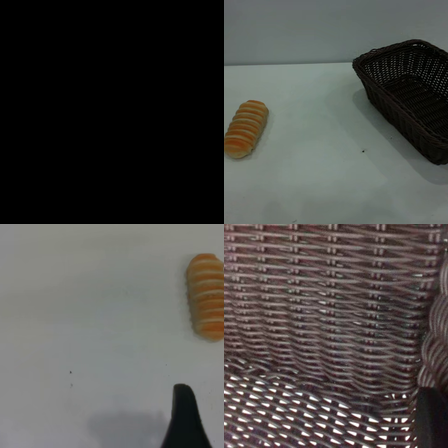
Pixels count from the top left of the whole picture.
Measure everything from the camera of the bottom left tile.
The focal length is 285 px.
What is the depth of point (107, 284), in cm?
50.0
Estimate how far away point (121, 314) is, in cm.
48.5
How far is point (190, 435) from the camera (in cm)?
8.9
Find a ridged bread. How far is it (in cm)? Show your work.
Position in the image: (209, 296)
Edges: (202, 253), (216, 341)
Apparent size = sqrt((216 - 202)^2 + (341 - 253)^2) = 89 px
Physical size: about 15.2 cm
Distance from the camera = focal length * physical size / apparent size = 285 * 15.2 / 89 = 48.7 cm
